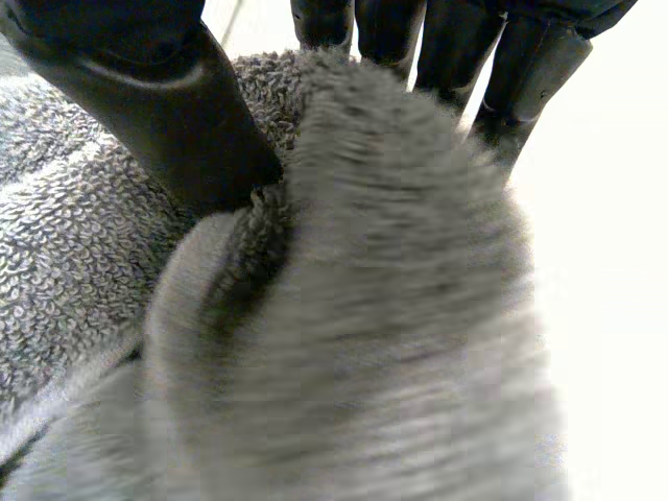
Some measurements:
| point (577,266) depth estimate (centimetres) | 56 |
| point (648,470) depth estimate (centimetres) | 54 |
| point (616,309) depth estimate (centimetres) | 54 |
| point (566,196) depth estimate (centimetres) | 57 |
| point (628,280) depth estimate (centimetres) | 54 |
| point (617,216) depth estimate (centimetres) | 54 |
